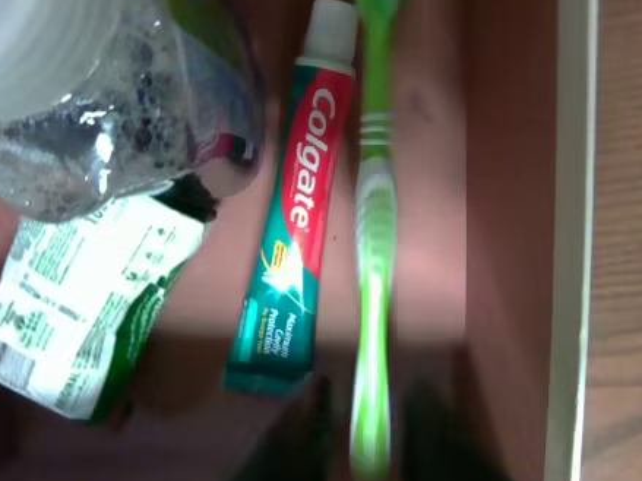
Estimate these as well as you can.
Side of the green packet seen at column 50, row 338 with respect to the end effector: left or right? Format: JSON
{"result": "left"}

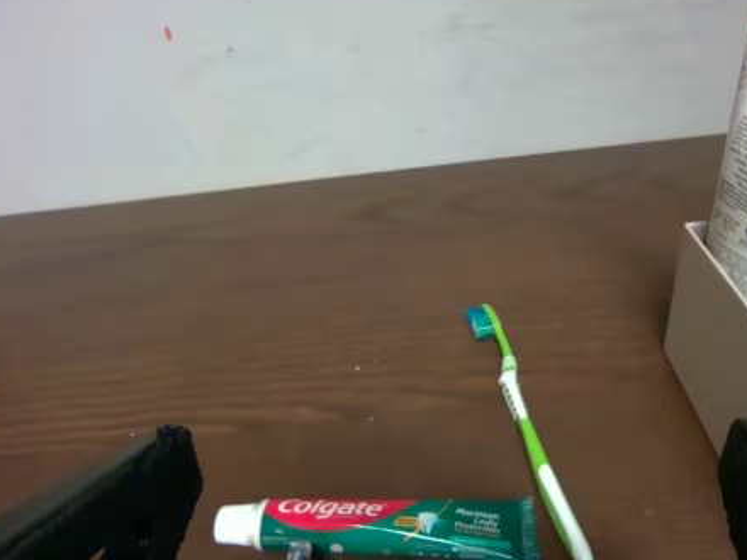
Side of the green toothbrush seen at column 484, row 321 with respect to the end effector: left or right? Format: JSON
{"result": "right"}

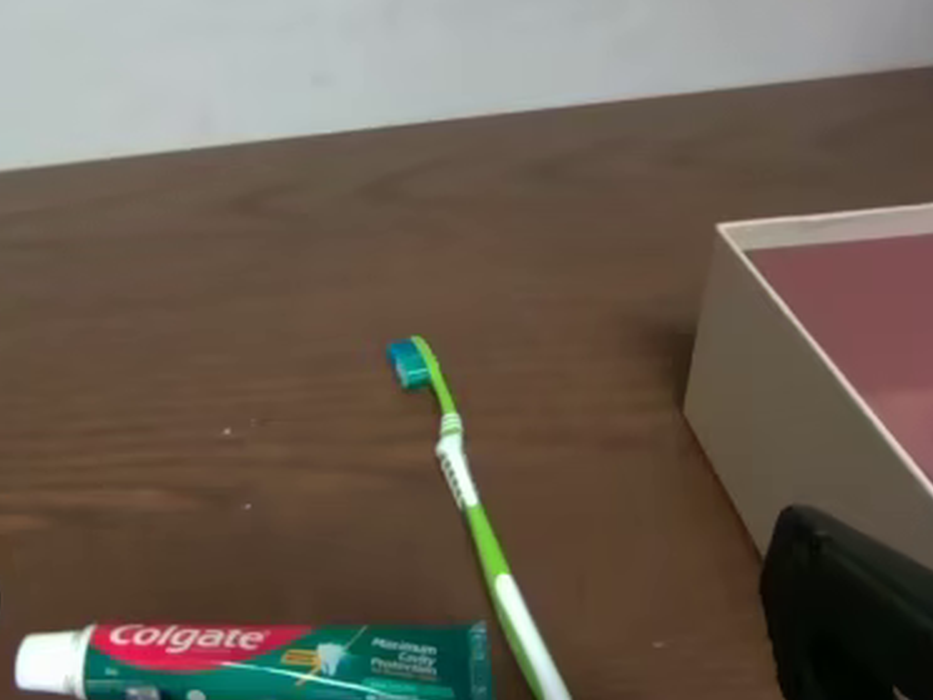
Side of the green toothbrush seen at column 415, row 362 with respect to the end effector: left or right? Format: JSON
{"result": "right"}

